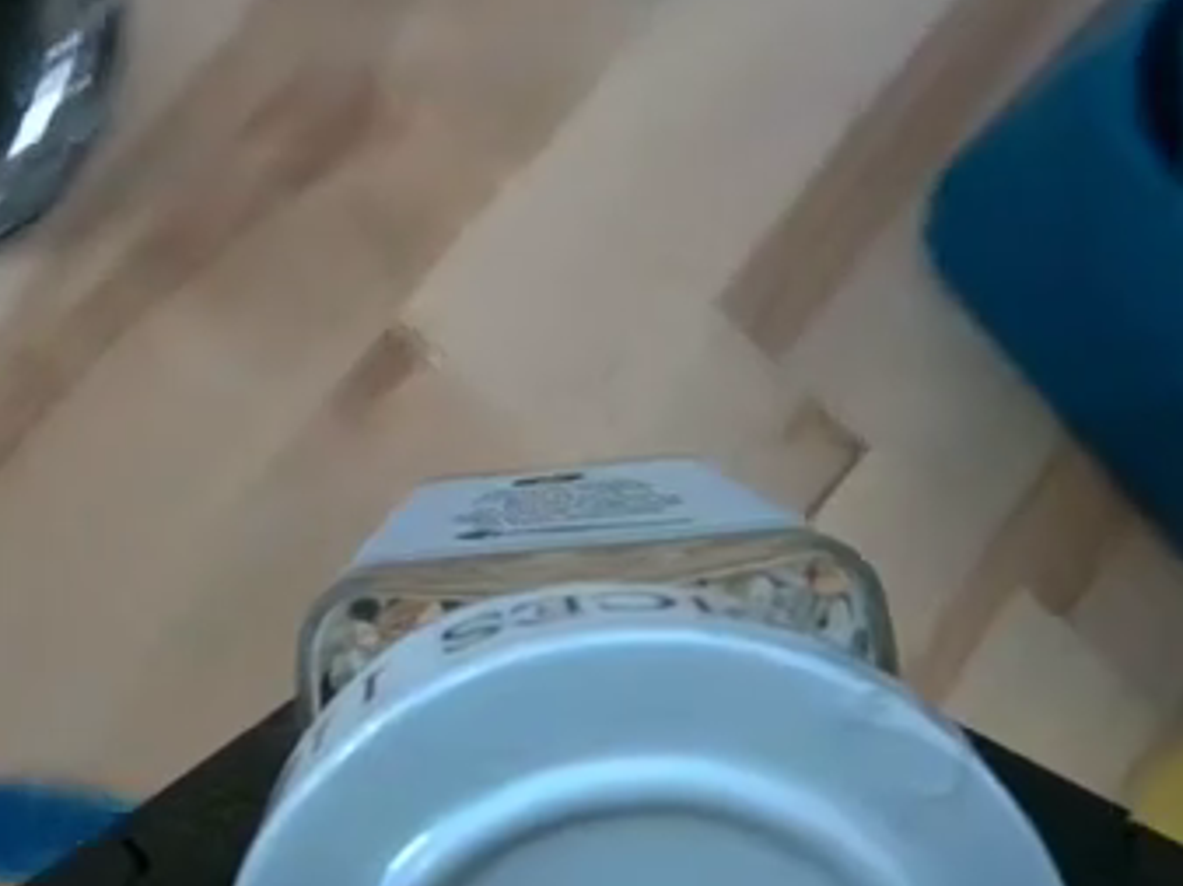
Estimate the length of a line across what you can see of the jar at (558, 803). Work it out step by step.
Real span ≈ 4.0 cm
Opposite edges: (267, 803), (1016, 803)
Span in pixels = 1016 - 267 = 749 px
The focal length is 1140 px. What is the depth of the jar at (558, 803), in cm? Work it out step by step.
Depth = focal length · real span / span in pixels = 1140 · 4.0 / 749 = 6.1 cm
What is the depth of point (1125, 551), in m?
0.238
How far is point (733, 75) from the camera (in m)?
0.226
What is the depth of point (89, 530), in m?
0.197
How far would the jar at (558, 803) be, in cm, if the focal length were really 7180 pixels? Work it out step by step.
Depth = focal length · real span / span in pixels = 7180 · 4.0 / 749 = 38.3 cm
